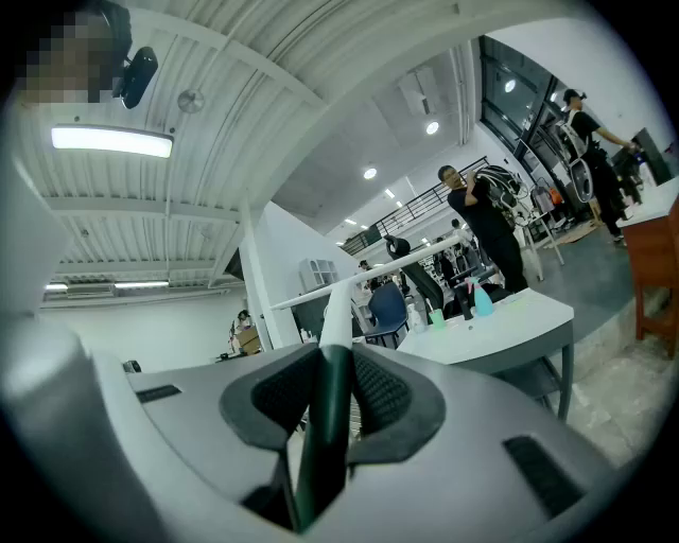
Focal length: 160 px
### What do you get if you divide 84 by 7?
Dividing 84 by 7 gives 12.

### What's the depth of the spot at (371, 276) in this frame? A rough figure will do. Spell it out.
Seventeen centimetres

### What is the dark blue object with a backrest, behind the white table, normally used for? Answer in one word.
Sitting

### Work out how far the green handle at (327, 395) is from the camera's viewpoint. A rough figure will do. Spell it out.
Eight centimetres

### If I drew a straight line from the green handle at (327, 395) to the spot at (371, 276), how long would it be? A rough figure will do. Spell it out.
Twelve centimetres

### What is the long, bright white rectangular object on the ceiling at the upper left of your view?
A ceiling light

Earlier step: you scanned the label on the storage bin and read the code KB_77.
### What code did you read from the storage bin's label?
The code I read from the storage bin's label was KB_77.

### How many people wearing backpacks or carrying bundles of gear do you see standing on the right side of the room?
Two people

